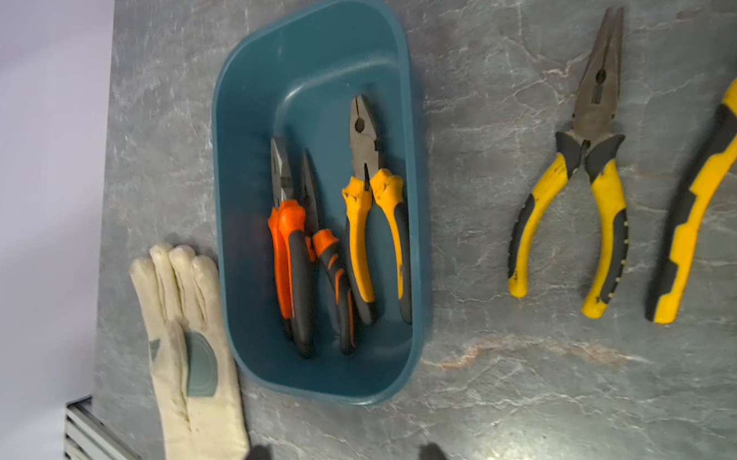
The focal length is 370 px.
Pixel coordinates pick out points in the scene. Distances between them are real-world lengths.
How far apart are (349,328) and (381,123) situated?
15.0 cm

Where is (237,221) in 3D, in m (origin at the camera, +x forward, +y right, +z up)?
(0.301, -0.110, 0.006)

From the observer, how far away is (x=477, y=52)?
0.882 feet

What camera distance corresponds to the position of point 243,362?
273 millimetres

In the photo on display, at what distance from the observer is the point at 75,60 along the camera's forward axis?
1.548 feet

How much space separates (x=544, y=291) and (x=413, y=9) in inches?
8.26

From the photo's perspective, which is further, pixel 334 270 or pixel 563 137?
pixel 334 270

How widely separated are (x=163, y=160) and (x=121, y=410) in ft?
1.062

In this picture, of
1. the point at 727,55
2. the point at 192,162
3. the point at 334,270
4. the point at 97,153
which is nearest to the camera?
the point at 727,55

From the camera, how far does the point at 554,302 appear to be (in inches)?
9.64

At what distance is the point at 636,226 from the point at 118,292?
54.7cm

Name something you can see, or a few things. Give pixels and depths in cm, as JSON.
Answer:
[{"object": "dark teal storage box", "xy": [306, 52], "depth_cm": 29.2}]

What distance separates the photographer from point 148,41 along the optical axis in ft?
1.418

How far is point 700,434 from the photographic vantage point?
21.3 centimetres

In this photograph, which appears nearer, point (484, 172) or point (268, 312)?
point (484, 172)

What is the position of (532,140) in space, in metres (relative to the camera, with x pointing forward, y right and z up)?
(0.253, 0.104, 0.052)

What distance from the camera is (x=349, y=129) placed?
0.305 metres

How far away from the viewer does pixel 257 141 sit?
1.050ft
